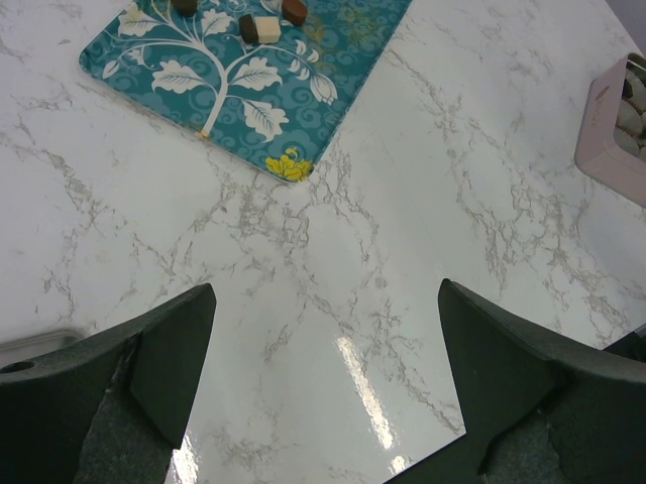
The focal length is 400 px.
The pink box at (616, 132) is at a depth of 520mm.
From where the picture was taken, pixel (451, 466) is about 370mm away.
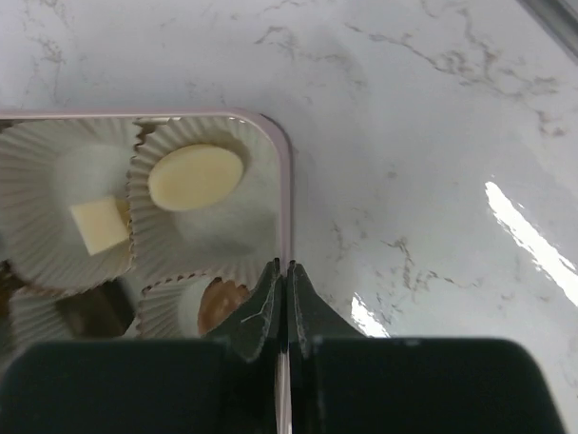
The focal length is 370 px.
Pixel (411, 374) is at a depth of 32mm.
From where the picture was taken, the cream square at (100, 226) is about 201mm away.
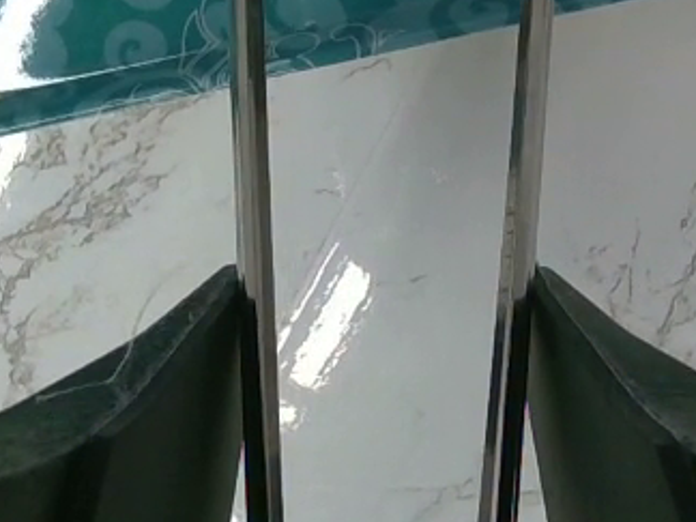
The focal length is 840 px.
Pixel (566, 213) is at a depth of 230mm.
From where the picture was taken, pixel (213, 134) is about 224mm away.
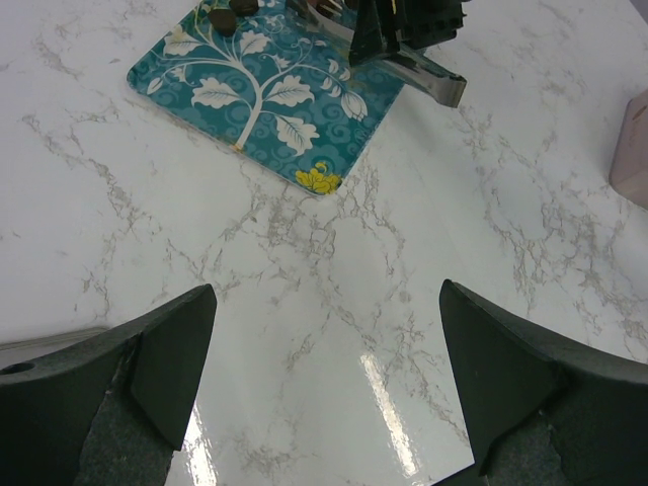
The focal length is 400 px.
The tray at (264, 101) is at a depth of 459mm.
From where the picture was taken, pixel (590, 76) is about 580mm away.
